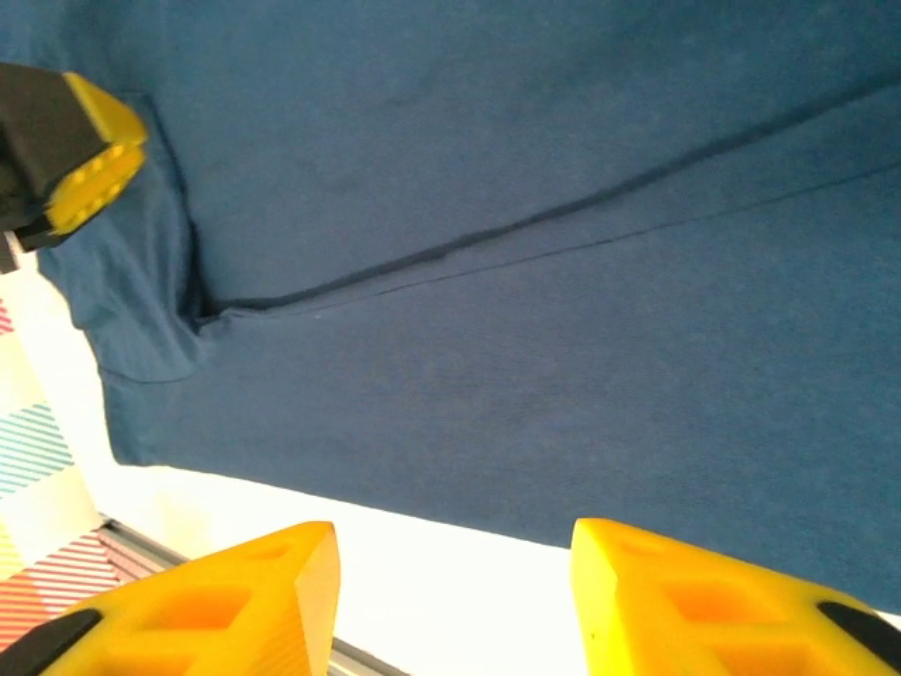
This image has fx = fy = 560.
Along its own axes, the gripper should go toward the navy cloth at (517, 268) by 0.9 inches to the right and 0.5 inches up.
